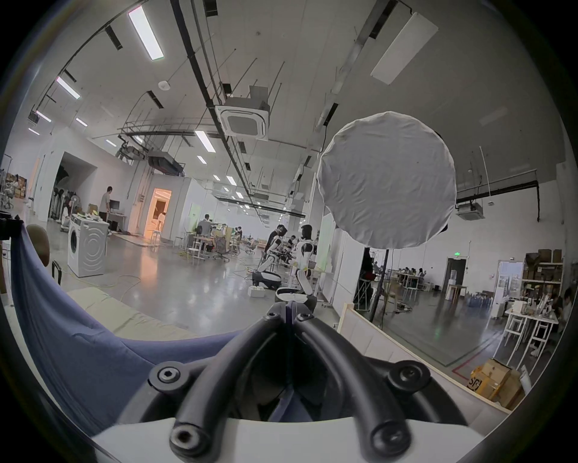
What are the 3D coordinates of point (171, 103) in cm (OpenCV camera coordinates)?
(-426.5, -464.0, 401.2)

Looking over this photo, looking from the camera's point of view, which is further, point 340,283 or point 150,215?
point 150,215

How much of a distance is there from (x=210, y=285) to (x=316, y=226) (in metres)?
4.01

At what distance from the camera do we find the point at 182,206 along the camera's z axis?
6.13 m

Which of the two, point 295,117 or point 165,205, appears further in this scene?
point 165,205

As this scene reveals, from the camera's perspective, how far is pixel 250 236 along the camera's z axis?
7254 mm

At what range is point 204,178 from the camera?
721.8cm

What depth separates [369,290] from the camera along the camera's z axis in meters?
3.51

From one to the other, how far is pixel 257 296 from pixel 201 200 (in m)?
5.83

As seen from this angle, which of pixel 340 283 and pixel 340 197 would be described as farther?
pixel 340 283

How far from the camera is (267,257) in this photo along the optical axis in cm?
405.4

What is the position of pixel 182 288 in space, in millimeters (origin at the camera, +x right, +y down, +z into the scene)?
(-1965, 1051, 2651)

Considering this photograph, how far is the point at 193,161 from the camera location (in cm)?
664.5

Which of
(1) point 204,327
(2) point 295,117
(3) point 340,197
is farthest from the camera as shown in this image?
(2) point 295,117

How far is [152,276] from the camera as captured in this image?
2.65m

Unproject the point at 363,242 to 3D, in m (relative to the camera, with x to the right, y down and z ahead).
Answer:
(0.503, 0.073, 1.082)

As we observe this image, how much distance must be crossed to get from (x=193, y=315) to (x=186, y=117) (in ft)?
22.10

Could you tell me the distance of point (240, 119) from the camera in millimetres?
2732

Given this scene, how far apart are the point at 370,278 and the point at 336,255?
92.8 cm

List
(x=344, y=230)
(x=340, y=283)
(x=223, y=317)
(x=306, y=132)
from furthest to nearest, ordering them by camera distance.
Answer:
(x=306, y=132) → (x=340, y=283) → (x=223, y=317) → (x=344, y=230)

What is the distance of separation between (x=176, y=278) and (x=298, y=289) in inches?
100.27

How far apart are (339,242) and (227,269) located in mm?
3440

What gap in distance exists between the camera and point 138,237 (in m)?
5.20
